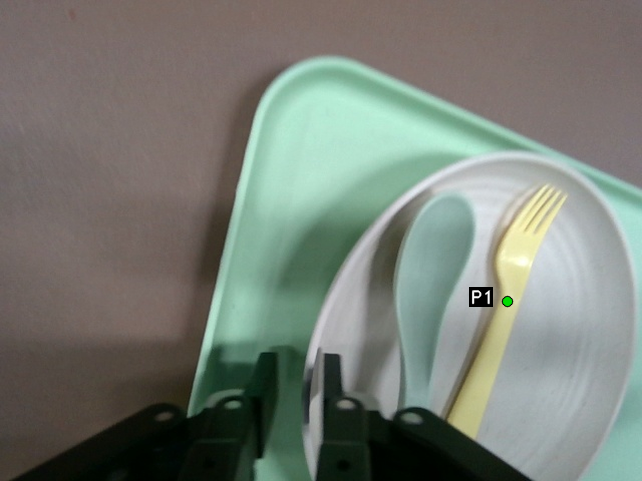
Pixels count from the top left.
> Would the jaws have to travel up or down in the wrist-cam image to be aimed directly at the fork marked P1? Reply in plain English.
Shift up.
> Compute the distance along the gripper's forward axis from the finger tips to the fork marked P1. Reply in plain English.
About 31 millimetres.
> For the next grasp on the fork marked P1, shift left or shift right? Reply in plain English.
Pretty sure it's right.
